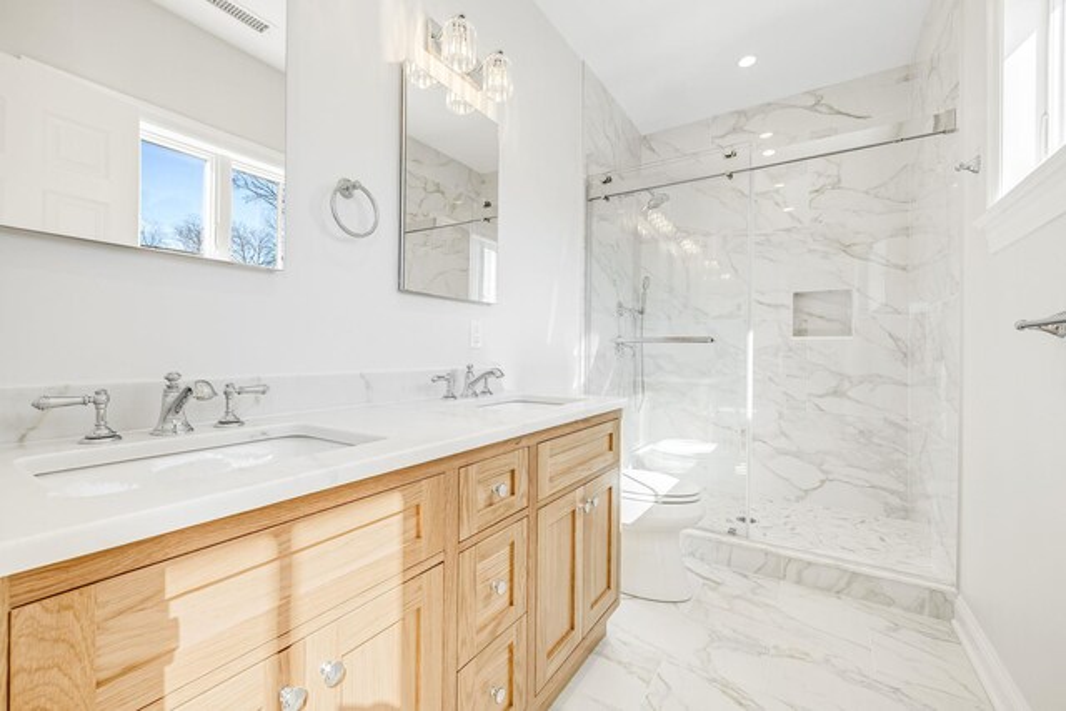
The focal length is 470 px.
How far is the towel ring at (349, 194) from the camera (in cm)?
133.7
